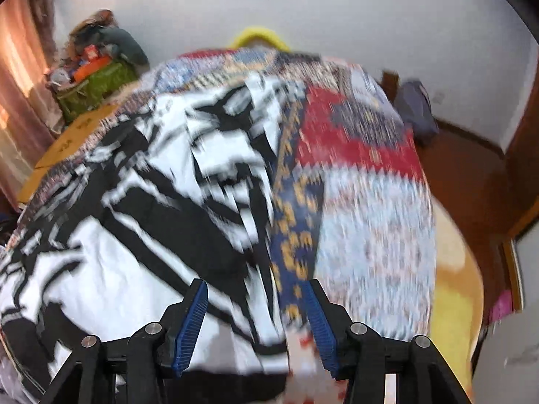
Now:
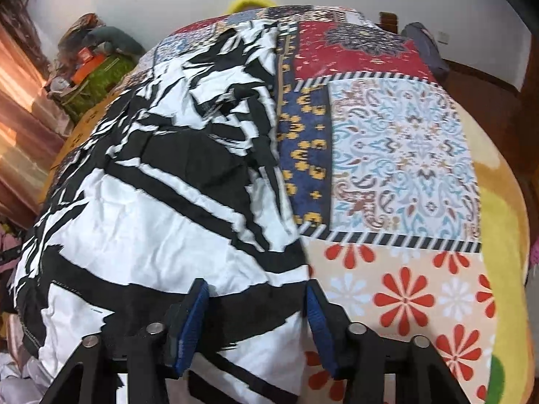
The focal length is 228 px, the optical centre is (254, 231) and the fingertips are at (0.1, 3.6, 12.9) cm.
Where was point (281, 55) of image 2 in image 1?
[285, 129]
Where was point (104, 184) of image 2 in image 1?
[102, 240]
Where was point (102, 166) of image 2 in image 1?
[100, 217]
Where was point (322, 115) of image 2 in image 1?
[315, 212]
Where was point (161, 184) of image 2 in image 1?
[163, 263]
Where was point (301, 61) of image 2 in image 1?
[304, 143]
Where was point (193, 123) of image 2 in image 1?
[193, 192]
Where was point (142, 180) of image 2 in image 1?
[143, 252]
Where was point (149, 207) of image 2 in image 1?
[152, 285]
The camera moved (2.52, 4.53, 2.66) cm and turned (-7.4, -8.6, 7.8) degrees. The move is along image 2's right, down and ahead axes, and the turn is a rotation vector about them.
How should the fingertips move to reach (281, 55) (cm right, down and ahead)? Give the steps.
In image 1: (285, 129)
Lens distortion: too large to triangulate
Estimated depth ≈ 21.5 cm
Right of the camera ≈ 3.3 cm
Down from the camera ≈ -21.5 cm
From the fingertips = (right, down, depth) - fingertips = (3.3, -21.5, 21.5) - (0.1, 3.6, 12.9) = (3.2, -25.1, 8.6) cm
Between the fingers? no
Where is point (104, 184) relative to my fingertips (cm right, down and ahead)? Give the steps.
In image 1: (102, 240)
Lens distortion: too large to triangulate
Estimated depth ≈ 16.6 cm
Right of the camera ≈ -13.2 cm
Down from the camera ≈ -4.1 cm
From the fingertips = (right, down, depth) - fingertips = (-13.2, -4.1, 16.6) - (0.1, 3.6, 12.9) = (-13.3, -7.7, 3.7) cm
Between the fingers? no
